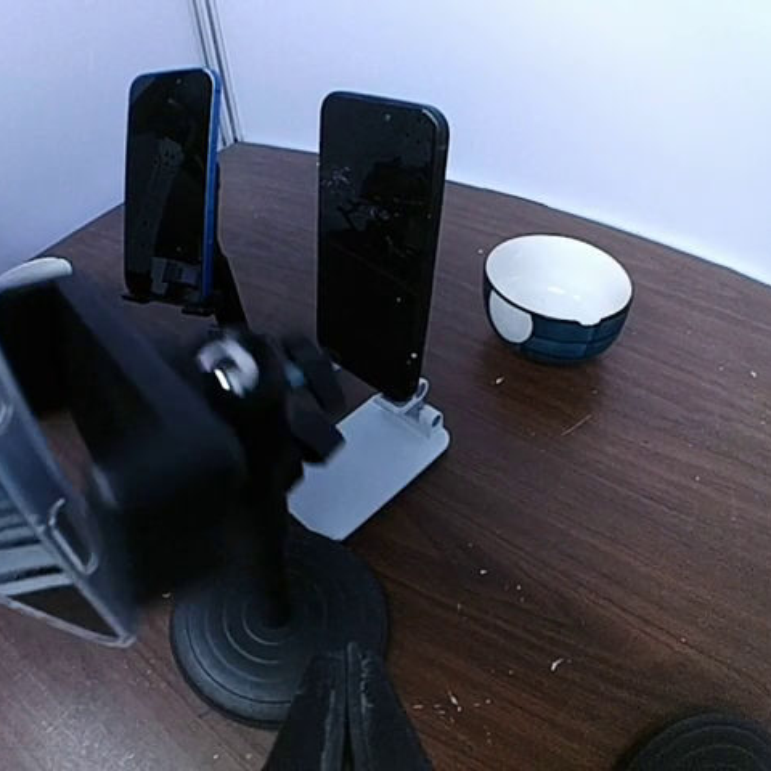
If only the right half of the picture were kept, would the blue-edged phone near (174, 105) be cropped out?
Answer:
yes
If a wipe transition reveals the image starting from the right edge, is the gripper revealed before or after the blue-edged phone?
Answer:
before
